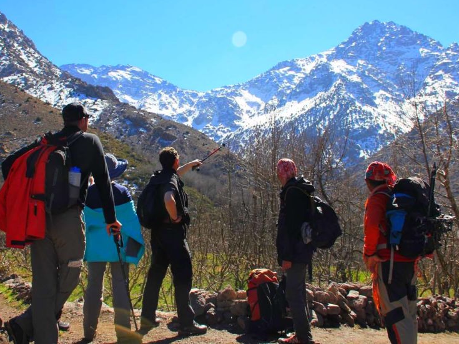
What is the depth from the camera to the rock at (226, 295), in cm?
553.1
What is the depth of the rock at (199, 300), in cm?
551.6
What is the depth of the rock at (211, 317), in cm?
534.8
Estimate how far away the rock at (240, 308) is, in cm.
526.2
